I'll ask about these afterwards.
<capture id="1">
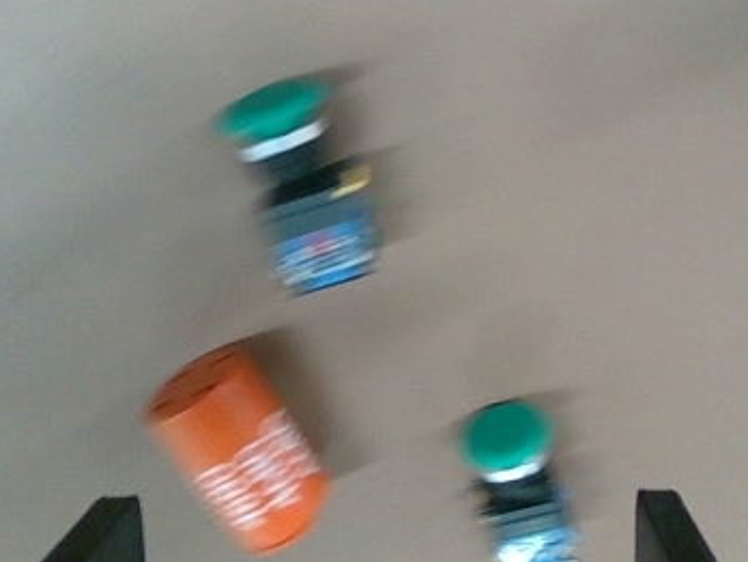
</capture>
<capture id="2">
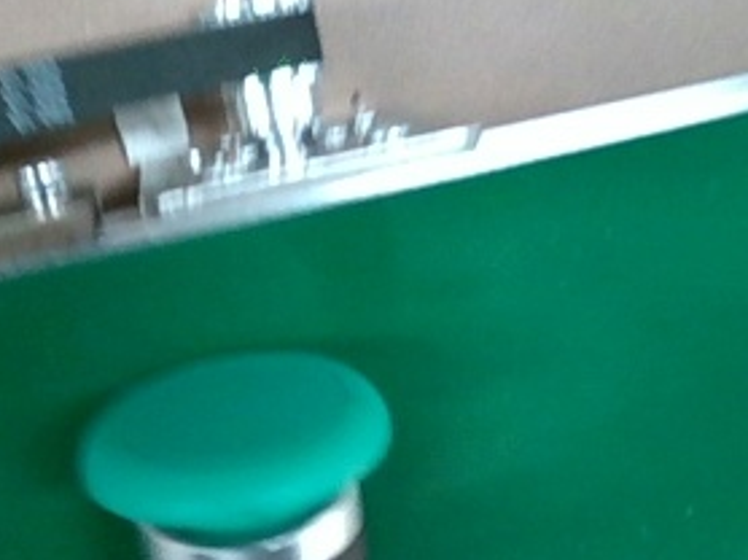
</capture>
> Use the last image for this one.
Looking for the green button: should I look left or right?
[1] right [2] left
2
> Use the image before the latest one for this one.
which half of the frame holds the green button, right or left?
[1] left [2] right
2
